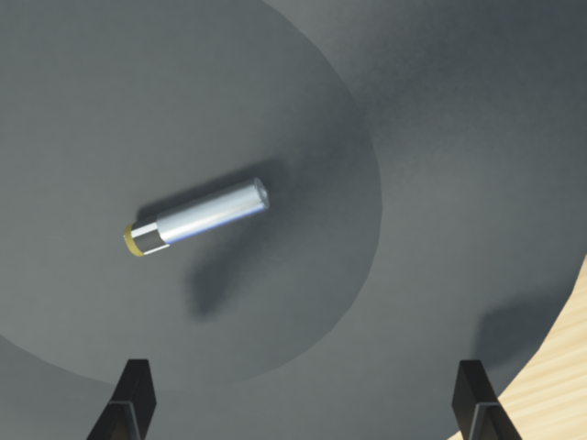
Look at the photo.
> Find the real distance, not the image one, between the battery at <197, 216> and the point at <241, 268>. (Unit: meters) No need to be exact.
Around 0.03 meters.
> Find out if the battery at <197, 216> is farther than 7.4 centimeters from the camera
Yep
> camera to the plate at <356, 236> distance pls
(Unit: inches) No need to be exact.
The depth is 6 inches.
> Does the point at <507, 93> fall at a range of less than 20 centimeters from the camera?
Yep
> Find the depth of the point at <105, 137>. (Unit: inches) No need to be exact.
I'd say 6 inches.
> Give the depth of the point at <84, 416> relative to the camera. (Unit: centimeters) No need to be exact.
Approximately 19 centimeters.
